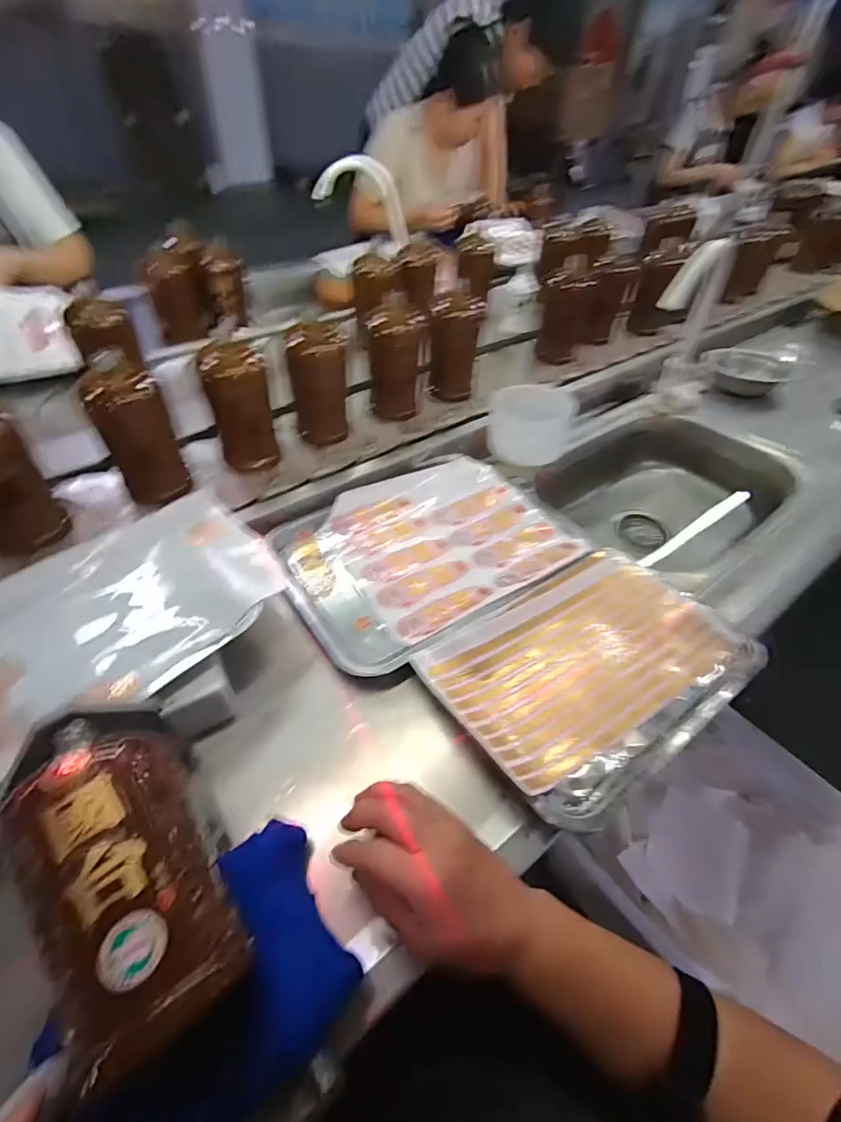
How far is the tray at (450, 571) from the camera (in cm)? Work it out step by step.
Opposite edges: (313, 635), (537, 499)
True size ≈ 32.7 cm
Apparent size = sqrt((537 - 313)^2 + (635 - 499)^2) = 262 px
Focal length ≈ 480 px
Distance from the camera = focal length * true size / apparent size = 480 * 32.7 / 262 = 59.9 cm
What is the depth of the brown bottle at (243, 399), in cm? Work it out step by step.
Opposite edges: (224, 340), (257, 472)
True size ≈ 17.6 cm
Apparent size = sqrt((257 - 224)^2 + (472 - 340)^2) = 136 px
Distance from the camera = focal length * true size / apparent size = 480 * 17.6 / 136 = 62.1 cm
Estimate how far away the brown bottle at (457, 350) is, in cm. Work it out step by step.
Opposite edges: (464, 283), (442, 402)
True size ≈ 20.1 cm
Apparent size = sqrt((464 - 442)^2 + (402 - 283)^2) = 121 px
Distance from the camera = focal length * true size / apparent size = 480 * 20.1 / 121 = 79.7 cm
